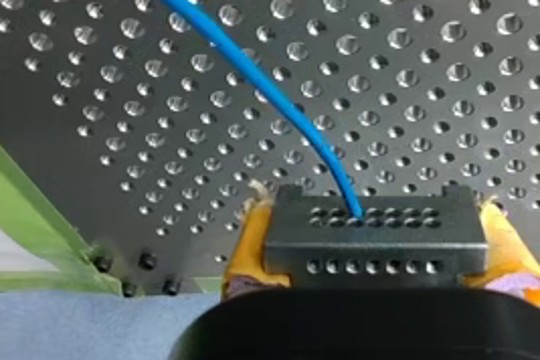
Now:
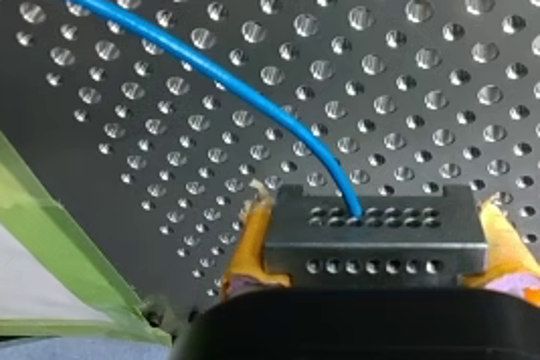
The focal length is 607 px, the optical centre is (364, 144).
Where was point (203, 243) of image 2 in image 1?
[149, 175]
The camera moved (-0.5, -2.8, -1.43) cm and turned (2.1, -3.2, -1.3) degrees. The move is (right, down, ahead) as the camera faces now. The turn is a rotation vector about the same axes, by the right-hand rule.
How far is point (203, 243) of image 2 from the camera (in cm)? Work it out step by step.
Same point in image 1: (149, 175)
Lens distortion: small
Corrected for the turn = (149, 175) rotated by (-2.1, 3.2, 1.3) degrees = (185, 192)
Disparity in y = 192 − 243 = -51 px
Pixels from centre = 192 − 144 = 48 px
Depth = (focal length × move down − pixels from centre × move ahead) ÷ disparity = (607 × (-2.8) − 48 × (-1.43)) ÷ (-51) = (-1699.6 − (-68.64)) ÷ (-51) = -1630.96 ÷ (-51) = 32.0 cm
